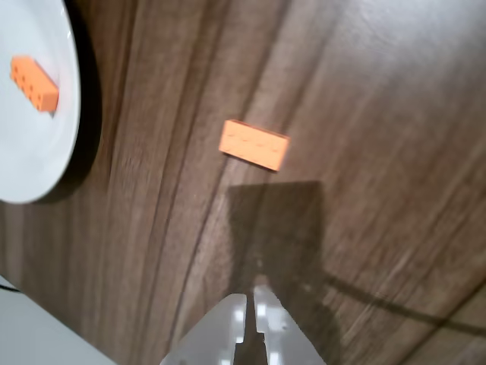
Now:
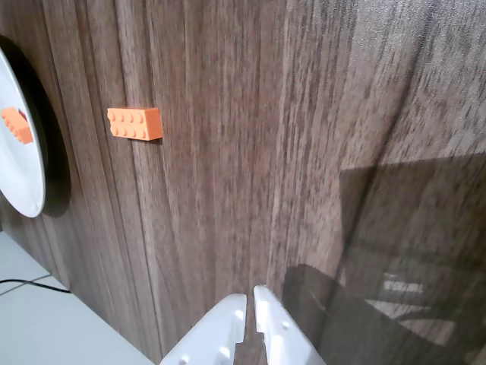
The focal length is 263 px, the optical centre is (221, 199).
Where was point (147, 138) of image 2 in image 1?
[275, 168]
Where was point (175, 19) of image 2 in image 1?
[365, 65]
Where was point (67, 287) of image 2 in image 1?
[17, 286]
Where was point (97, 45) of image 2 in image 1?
[227, 42]
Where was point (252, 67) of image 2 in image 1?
[439, 144]
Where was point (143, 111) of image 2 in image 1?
[286, 141]
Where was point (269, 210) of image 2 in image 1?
[393, 269]
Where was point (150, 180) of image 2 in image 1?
[238, 203]
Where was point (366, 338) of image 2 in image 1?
out of view
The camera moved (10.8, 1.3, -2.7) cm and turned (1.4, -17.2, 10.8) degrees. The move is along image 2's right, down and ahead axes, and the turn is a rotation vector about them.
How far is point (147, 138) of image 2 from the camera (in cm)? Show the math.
Match in image 1: (275, 168)
Lens distortion: small
Without the rotation = (275, 168) rotated by (-1.4, 17.2, -10.8) degrees = (357, 153)
Shift in x = 357 - 147 = 210 px
Pixels from centre = 357 - 221 = 136 px
Depth = (focal length * move right - pixels from centre * move ahead) / shift = (263 * 10.8 - 136 * (-2.7)) / 210 = (2840.4 - (-367.2)) / 210 = 3207.6 / 210 = 15.3 cm
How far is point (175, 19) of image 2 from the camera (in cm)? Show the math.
Match in image 1: (365, 65)
Lens distortion: small
Without the rotation = (365, 65) rotated by (-1.4, 17.2, -10.8) degrees = (451, 5)
Shift in x = 451 - 175 = 276 px
Pixels from centre = 451 - 221 = 230 px
Depth = (focal length * move right - pixels from centre * move ahead) / shift = (263 * 10.8 - 230 * (-2.7)) / 276 = (2840.4 - (-621)) / 276 = 3461.4 / 276 = 12.5 cm
